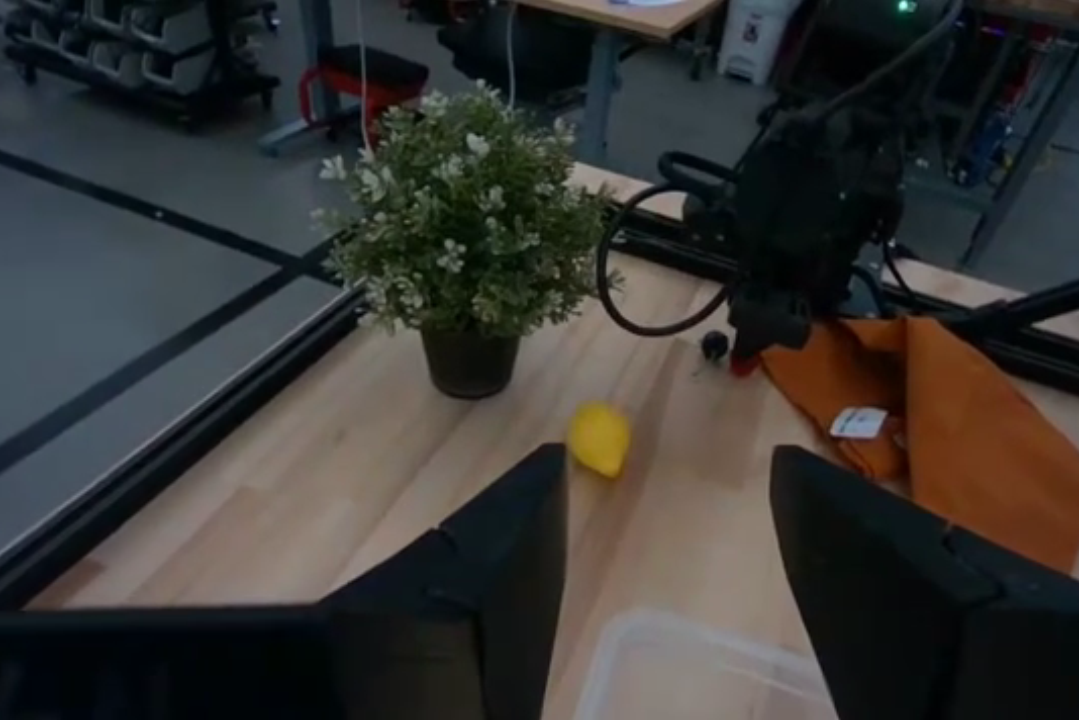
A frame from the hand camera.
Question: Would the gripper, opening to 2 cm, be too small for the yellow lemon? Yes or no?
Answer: Yes

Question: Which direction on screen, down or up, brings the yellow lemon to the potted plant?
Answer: Up

